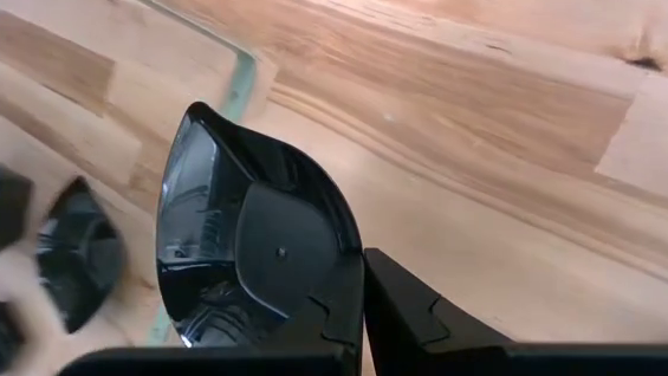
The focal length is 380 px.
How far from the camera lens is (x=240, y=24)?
9.38 inches

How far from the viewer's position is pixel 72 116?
1.000ft

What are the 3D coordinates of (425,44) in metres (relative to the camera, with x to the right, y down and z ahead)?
(0.046, -0.072, 0.193)

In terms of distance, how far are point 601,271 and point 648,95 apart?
7.5 cm

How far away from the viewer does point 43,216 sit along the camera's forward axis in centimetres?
31.9

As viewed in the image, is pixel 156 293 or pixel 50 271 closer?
pixel 156 293

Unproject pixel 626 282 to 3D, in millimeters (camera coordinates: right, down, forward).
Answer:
(122, 39, 159)

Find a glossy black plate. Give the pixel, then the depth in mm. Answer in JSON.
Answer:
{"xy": [245, 250], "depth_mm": 126}

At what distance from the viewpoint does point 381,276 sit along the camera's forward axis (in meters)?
0.08

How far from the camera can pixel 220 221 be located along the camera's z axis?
0.425 feet

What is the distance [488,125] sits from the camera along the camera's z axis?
0.18 meters

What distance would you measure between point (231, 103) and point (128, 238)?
0.429 ft

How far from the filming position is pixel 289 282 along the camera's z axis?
120 mm

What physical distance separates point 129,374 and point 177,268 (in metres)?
0.11

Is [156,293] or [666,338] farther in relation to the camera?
[156,293]

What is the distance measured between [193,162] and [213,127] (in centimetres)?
1.4

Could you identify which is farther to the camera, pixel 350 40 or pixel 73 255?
pixel 73 255

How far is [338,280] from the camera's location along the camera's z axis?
0.267 ft
